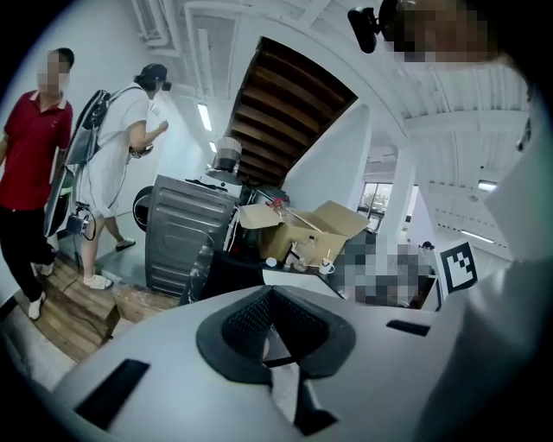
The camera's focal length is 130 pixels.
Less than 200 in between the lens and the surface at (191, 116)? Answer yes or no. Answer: yes
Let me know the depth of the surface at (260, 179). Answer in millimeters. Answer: 2691 mm
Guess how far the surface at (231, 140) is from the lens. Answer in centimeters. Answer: 154.8 cm
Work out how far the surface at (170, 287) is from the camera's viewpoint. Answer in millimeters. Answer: 738 mm
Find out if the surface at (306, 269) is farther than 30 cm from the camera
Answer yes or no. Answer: yes
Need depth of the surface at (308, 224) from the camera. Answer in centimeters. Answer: 114.6 cm
